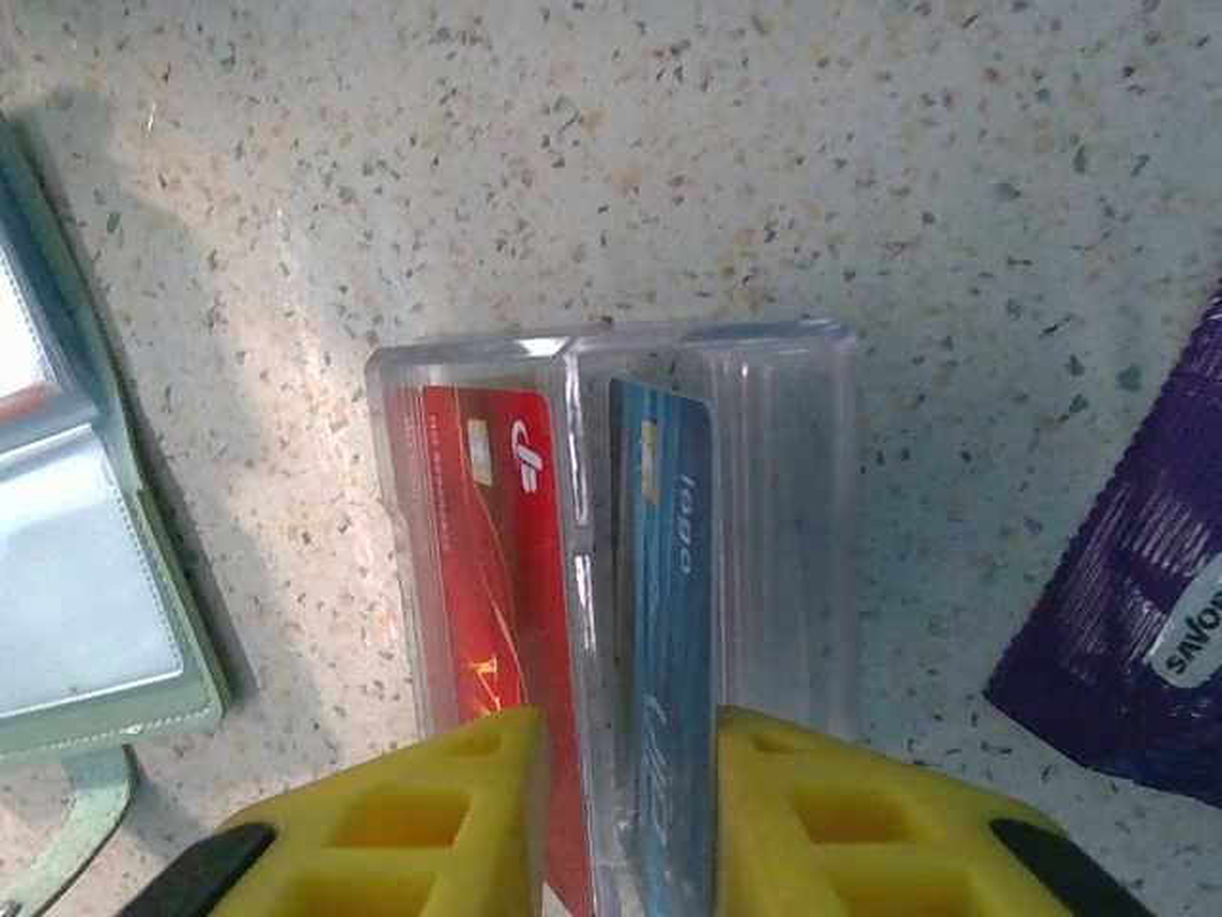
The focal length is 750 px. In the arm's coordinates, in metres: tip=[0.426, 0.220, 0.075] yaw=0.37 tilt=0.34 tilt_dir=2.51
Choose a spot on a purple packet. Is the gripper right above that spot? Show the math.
Purple packet: pixel (1110, 673)
Spot straight below the gripper: (631, 725)
Error right in the picture ≈ 0.075 m
Error up in the picture ≈ -0.008 m (measured in the arm's xy plane; from this camera angle, the point appears above the landing spot)
Picture right, in the arm's axes = (cos(yaw), sin(yaw)) = (cos(0.37), sin(0.37)) = (0.932, 0.362)
Picture up, in the arm's axes = (-sin(yaw), cos(yaw)) = (-0.362, 0.932)
Move = error right * picture right + error up * picture up = 0.075 * (0.932, 0.362) + (-0.008) * (-0.362, 0.932) = (0.073, 0.020) m
Target = tip + move = (0.426, 0.220) + (0.073, 0.020) = (0.499, 0.240) m
Distance to move = sqrt(0.073^2 + 0.020^2) = 0.076 m
Lined up (within 0.02 m)? 0.076 >= 0.02, so no
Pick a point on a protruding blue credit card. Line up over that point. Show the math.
Protruding blue credit card: pixel (673, 803)
Spot straight below the gripper: (631, 725)
Error right in the picture ≈ 0.006 m
Error up in the picture ≈ -0.010 m
Picture right, in the arm's axes = (cos(yaw), sin(yaw)) = (cos(0.37), sin(0.37)) = (0.932, 0.362)
Picture up, in the arm's axes = (-sin(yaw), cos(yaw)) = (-0.362, 0.932)
Move = error right * picture right + error up * picture up = 0.006 * (0.932, 0.362) + (-0.010) * (-0.362, 0.932) = (0.009, -0.007) m
Target = tip + move = (0.426, 0.220) + (0.009, -0.007) = (0.435, 0.213) m
Distance to move = sqrt(0.009^2 + (-0.007)^2) = 0.011 m
Lined up to begin with (within 0.02 m)? 0.011 < 0.02, so yes
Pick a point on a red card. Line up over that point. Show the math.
Red card: pixel (493, 606)
Spot straight below the gripper: (631, 725)
Error right in the picture ≈ -0.027 m
Error up in the picture ≈ 0.005 m
Picture right, in the arm's axes = (cos(yaw), sin(yaw)) = (cos(0.37), sin(0.37)) = (0.932, 0.362)
Picture up, in the arm's axes = (-sin(yaw), cos(yaw)) = (-0.362, 0.932)
Move = error right * picture right + error up * picture up = -0.027 * (0.932, 0.362) + 0.005 * (-0.362, 0.932) = (-0.027, -0.005) m
Target = tip + move = (0.426, 0.220) + (-0.027, -0.005) = (0.399, 0.215) m
Distance to move = sqrt((-0.027)^2 + (-0.005)^2) = 0.027 m
Lined up to begin with (within 0.02 m)? 0.027 >= 0.02, so no
